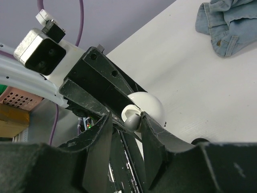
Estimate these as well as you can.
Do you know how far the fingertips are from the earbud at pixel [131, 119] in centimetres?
1.1 cm.
